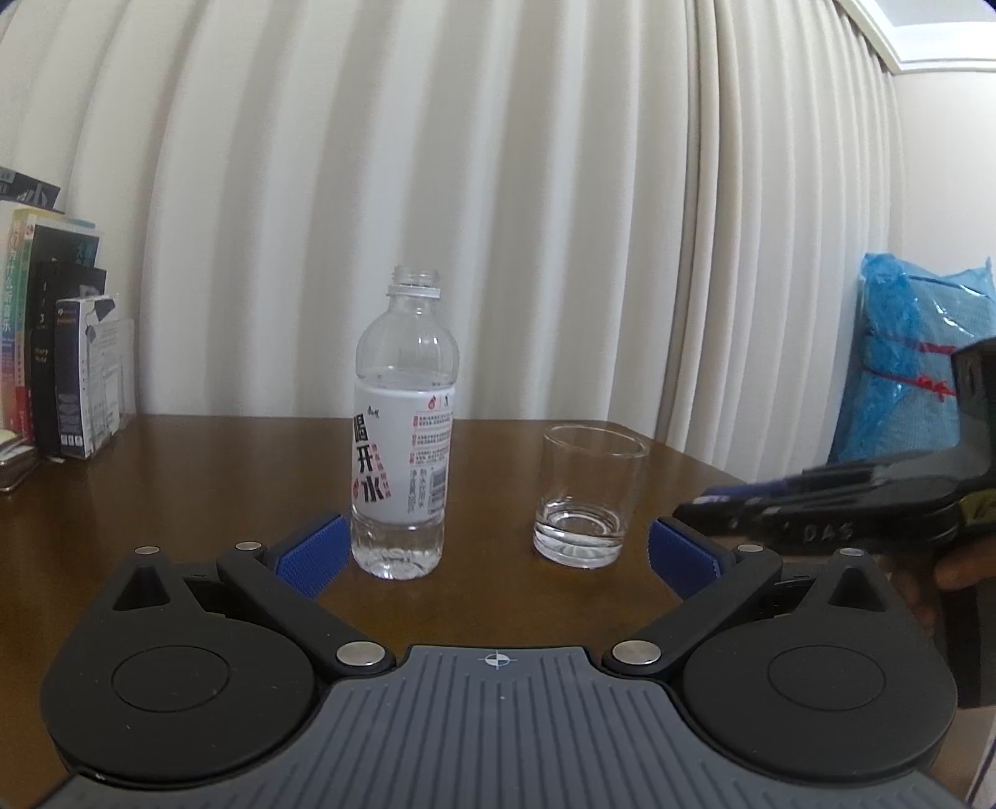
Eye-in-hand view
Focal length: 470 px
(1) How wide do my fingers need to spread to hold the bottle @ (406, 352)?
Solution: Approximately 53 millimeters.
